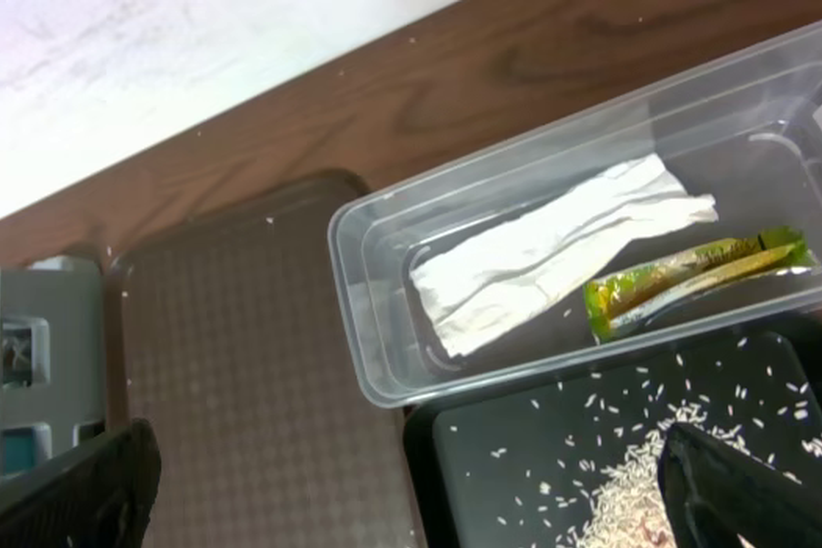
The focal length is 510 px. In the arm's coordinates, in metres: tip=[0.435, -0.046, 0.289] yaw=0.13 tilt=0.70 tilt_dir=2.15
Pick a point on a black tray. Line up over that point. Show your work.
Black tray: at (472, 423)
Going straight down, the gripper lands at: (545, 401)
Offset right in the picture ≈ -0.054 m
Offset up in the picture ≈ -0.017 m
Picture right, in the arm's axes = (cos(yaw), sin(yaw)) = (cos(0.13), sin(0.13)) = (0.992, 0.130)
Picture up, in the arm's axes = (-sin(yaw), cos(yaw)) = (-0.130, 0.992)
Move = offset right * picture right + offset up * picture up = -0.054 * (0.992, 0.130) + (-0.017) * (-0.130, 0.992) = (-0.051, -0.024) m
Goal = tip + move = (0.435, -0.046) + (-0.051, -0.024) = (0.384, -0.070) m
Length of the move = sqrt((-0.051)^2 + (-0.024)^2) = 0.056 m
Lined up already (within 0.02 m)? 0.056 >= 0.02, so no
